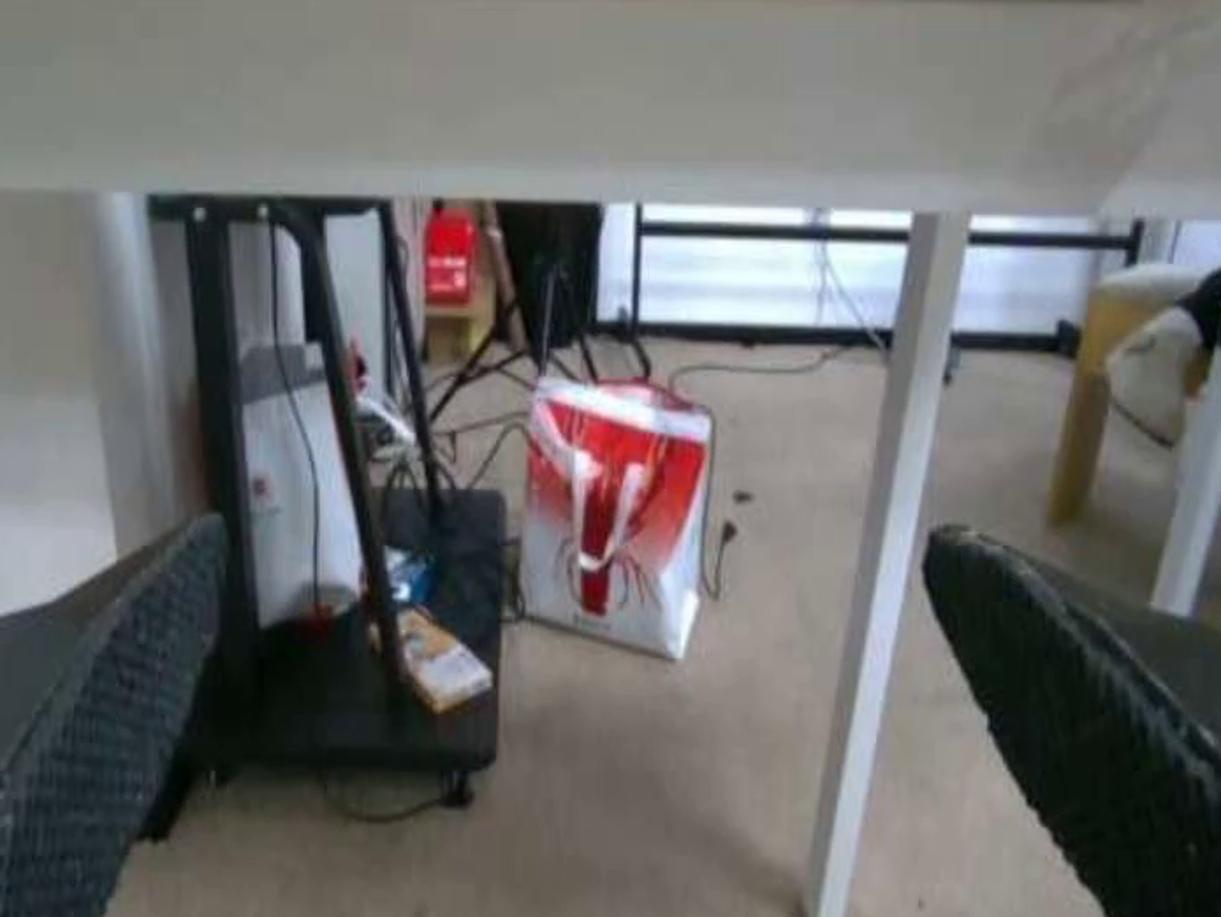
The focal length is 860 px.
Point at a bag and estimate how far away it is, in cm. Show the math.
Location: (616, 465)
Edge pixels: (525, 511), (704, 524)
Apparent size = sqrt((704 - 525)^2 + (524 - 511)^2) = 179 px
Physical size: about 29.1 cm
Depth = focal length * physical size / apparent size = 860 * 29.1 / 179 = 139.8 cm
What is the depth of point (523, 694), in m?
1.320
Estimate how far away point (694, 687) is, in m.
1.349
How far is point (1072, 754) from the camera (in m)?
0.091
